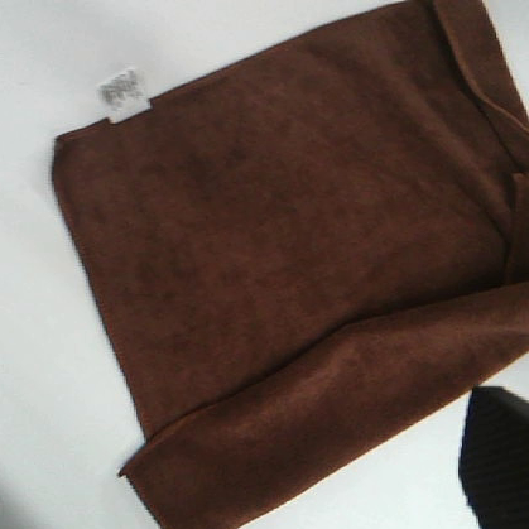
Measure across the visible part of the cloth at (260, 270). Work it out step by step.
Physical span ≈ 28.0 cm
Edges: (115, 351), (528, 121)
Apparent span = √((528 − 115)² + (351 − 121)²) = 473 px
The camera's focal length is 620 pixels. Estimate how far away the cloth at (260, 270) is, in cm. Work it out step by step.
Depth = focal length × physical span / apparent span = 620 × 28.0 / 473 = 36.7 cm
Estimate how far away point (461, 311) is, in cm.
34.4
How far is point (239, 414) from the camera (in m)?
0.36
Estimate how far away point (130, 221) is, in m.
0.38
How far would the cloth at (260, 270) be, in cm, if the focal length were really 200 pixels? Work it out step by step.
Depth = focal length × physical span / apparent span = 200 × 28.0 / 473 = 11.8 cm
